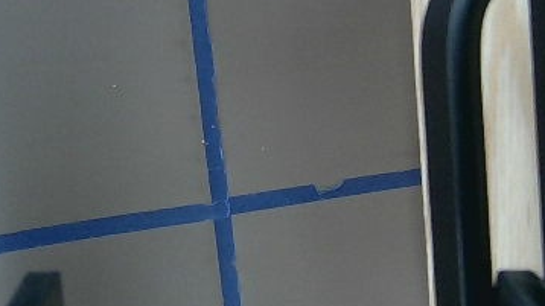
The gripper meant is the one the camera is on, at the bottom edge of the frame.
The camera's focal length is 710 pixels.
[request] Looking at the gripper, is the handle bar at (455, 215) off to its left or its right?
[reply] right
[request] From the camera, how far is the handle bar at (455, 215)?
[reply] 138 mm
